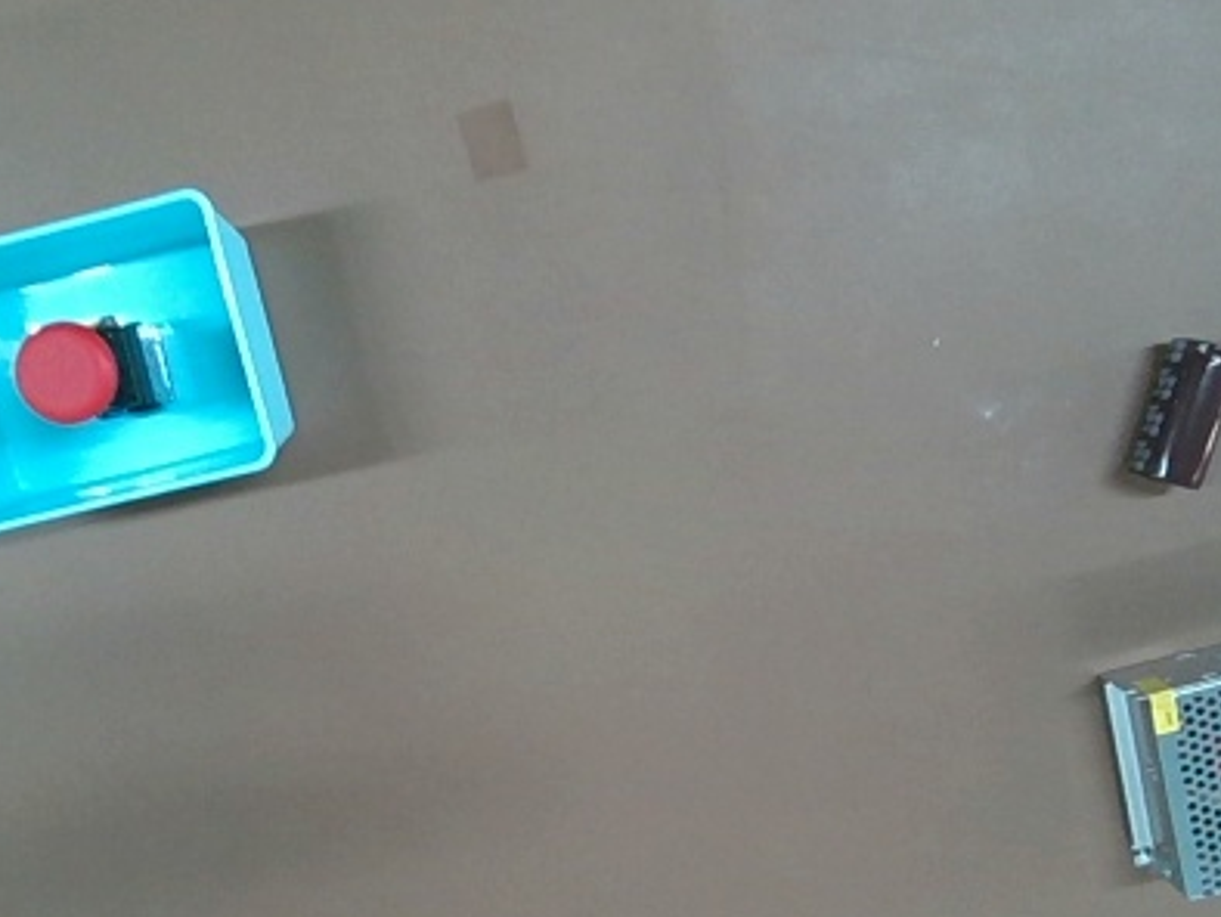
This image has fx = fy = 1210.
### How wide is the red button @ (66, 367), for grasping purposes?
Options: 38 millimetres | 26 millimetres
38 millimetres

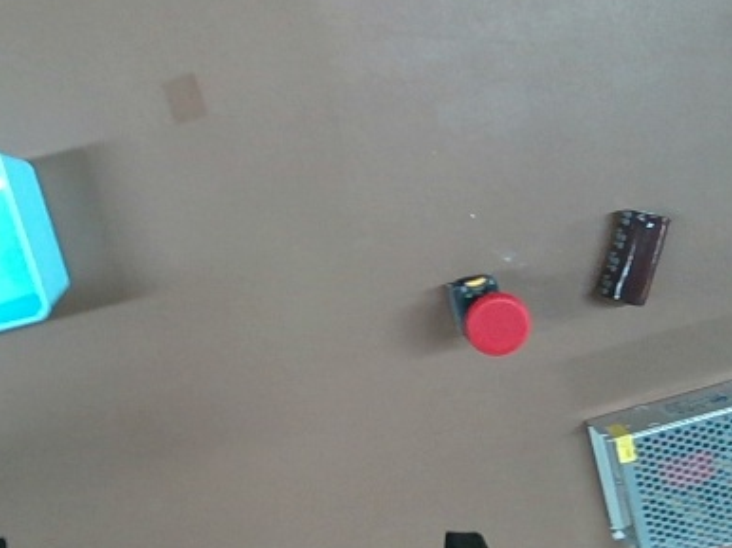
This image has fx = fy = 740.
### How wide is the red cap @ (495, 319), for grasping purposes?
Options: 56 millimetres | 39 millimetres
39 millimetres

